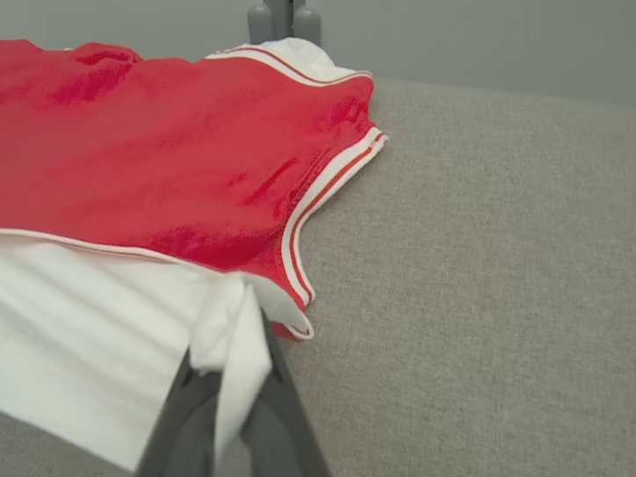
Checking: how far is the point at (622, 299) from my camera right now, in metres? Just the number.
0.266
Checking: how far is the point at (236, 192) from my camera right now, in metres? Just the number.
0.266
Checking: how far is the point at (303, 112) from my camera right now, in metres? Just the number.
0.327
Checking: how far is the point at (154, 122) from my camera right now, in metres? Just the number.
0.309
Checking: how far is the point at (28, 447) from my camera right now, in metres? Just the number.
0.197
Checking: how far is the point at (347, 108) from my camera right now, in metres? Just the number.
0.335
